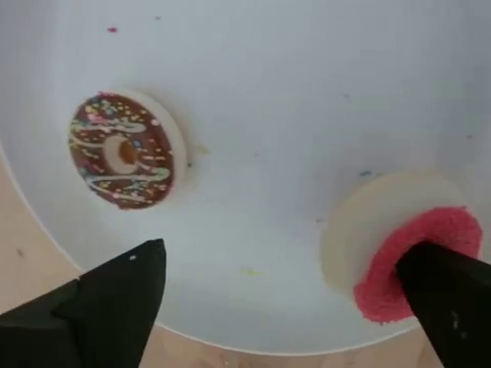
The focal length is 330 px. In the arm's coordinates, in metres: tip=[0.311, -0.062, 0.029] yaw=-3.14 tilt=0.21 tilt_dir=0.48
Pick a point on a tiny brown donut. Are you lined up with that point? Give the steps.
Tiny brown donut: at (125, 152)
Where the gripper would land: (286, 203)
Offset right in the image ≈ -0.063 m
Offset up in the image ≈ 0.022 m
Image right, in the arm's axes = (cos(yaw), sin(yaw)) = (cos(-3.14), sin(-3.14)) = (-1.000, -0.002)
Image up, in the arm's axes = (-sin(yaw), cos(yaw)) = (0.002, -1.000)
Move = offset right × image right + offset up × image up = -0.063 × (-1.000, -0.002) + 0.022 × (0.002, -1.000) = (0.063, -0.022) m
New position = tip + move = (0.311, -0.062) + (0.063, -0.022) = (0.374, -0.084) m
Length of the move = √(0.063² + (-0.022)²) = 0.067 m
Lined up (within 0.02 m)? 0.067 ≥ 0.02, so no
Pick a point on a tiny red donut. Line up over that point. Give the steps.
Tiny red donut: at (399, 257)
Where the gripper would land: (286, 203)
Offset right in the image ≈ 0.035 m
Offset up in the image ≈ 0.006 m (measured parallel to the ground, though from here the point appears below the landing spot)
Image right, in the arm's axes = (cos(yaw), sin(yaw)) = (cos(-3.14), sin(-3.14)) = (-1.000, -0.002)
Image up, in the arm's axes = (-sin(yaw), cos(yaw)) = (0.002, -1.000)
Move = offset right × image right + offset up × image up = 0.035 × (-1.000, -0.002) + 0.006 × (0.002, -1.000) = (-0.035, -0.006) m
New position = tip + move = (0.311, -0.062) + (-0.035, -0.006) = (0.276, -0.068) m
Length of the move = √((-0.035)² + (-0.006)²) = 0.036 m
Lined up already (within 0.02 m)? 0.036 ≥ 0.02, so no
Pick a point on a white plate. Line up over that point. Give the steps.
White plate: at (307, 93)
Where the gripper would land: (286, 203)
Offset right in the image ≈ 0.005 m
Offset up in the image ≈ 0.044 m
Image right, in the arm's axes = (cos(yaw), sin(yaw)) = (cos(-3.14), sin(-3.14)) = (-1.000, -0.002)
Image up, in the arm's axes = (-sin(yaw), cos(yaw)) = (0.002, -1.000)
Move = offset right × image right + offset up × image up = 0.005 × (-1.000, -0.002) + 0.044 × (0.002, -1.000) = (-0.005, -0.044) m
New position = tip + move = (0.311, -0.062) + (-0.005, -0.044) = (0.306, -0.106) m
Length of the move = √((-0.005)² + (-0.044)²) = 0.044 m
Lined up already (within 0.02 m)? 0.044 ≥ 0.02, so no
